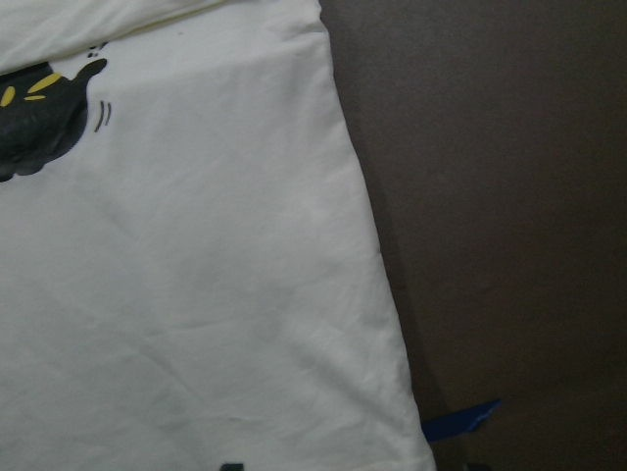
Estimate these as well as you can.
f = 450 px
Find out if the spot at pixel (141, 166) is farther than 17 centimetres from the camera yes
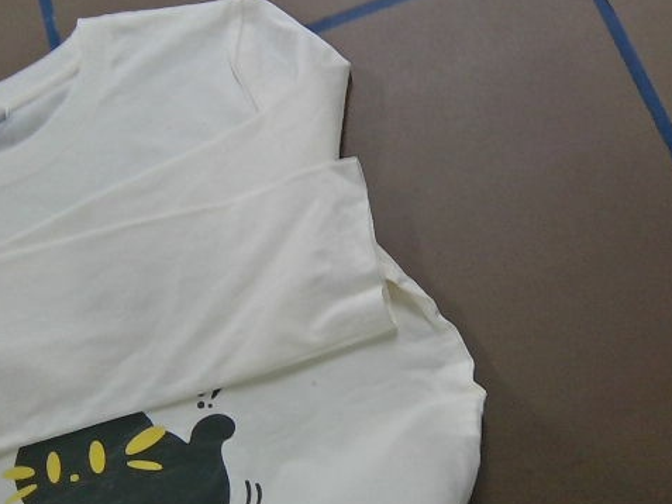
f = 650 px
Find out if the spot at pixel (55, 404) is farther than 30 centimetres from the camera yes
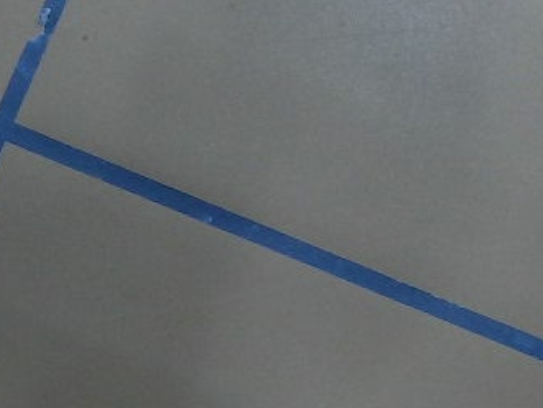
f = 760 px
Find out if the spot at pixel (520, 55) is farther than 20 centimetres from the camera yes
